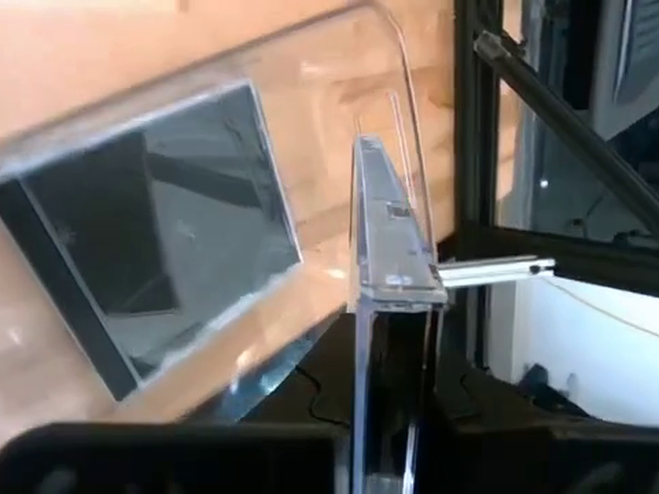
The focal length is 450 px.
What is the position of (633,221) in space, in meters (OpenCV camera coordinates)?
(0.283, -0.024, 0.423)

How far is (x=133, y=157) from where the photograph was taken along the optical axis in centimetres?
22.1

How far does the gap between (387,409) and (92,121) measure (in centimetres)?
21.1

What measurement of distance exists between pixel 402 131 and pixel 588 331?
10.177ft

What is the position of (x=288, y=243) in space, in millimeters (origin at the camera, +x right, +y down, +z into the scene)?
(-29, -2, 316)

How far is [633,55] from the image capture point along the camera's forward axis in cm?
78.1

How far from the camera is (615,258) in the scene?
44.5cm

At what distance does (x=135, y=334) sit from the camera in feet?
0.79

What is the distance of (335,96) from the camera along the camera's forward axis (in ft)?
1.14

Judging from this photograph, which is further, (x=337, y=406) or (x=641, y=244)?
(x=641, y=244)

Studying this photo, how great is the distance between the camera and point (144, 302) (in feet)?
0.79

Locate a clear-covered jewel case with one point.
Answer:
(172, 227)

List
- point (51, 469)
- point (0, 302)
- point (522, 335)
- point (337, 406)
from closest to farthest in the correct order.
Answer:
point (51, 469), point (337, 406), point (0, 302), point (522, 335)

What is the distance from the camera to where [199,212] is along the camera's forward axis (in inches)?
10.13

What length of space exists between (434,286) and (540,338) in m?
3.53

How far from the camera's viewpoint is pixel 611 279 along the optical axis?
0.45m

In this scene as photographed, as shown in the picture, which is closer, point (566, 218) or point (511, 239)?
point (511, 239)

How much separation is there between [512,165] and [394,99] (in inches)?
11.04
